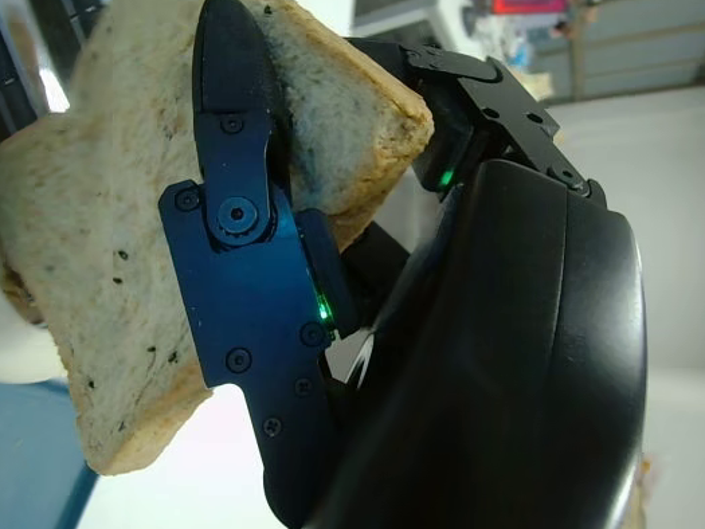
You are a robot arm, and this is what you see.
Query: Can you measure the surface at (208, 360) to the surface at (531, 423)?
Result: 51 mm
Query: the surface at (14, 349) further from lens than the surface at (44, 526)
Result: nope
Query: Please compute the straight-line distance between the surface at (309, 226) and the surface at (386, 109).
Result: 29 mm
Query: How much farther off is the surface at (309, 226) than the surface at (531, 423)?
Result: 23 mm
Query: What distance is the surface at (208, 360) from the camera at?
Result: 70 mm
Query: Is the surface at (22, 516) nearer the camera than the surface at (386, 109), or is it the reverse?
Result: the surface at (386, 109)
